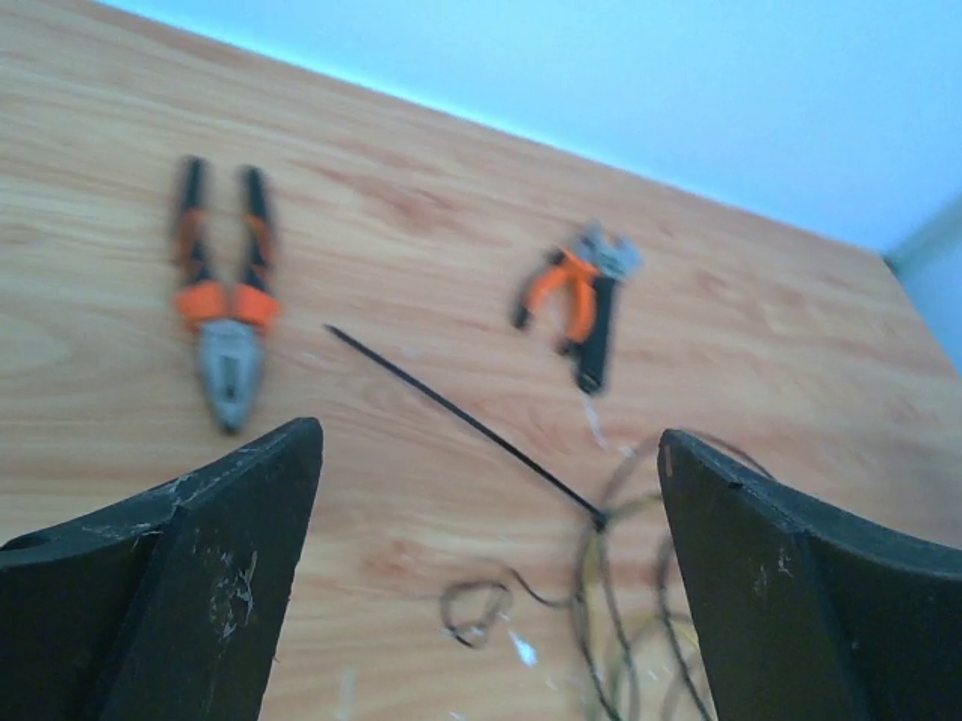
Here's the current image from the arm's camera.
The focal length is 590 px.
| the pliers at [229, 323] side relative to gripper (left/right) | Left. |
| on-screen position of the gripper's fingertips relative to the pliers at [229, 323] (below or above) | Below. |
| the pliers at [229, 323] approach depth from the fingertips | 142 millimetres. |
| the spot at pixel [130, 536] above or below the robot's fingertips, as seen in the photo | Below. |
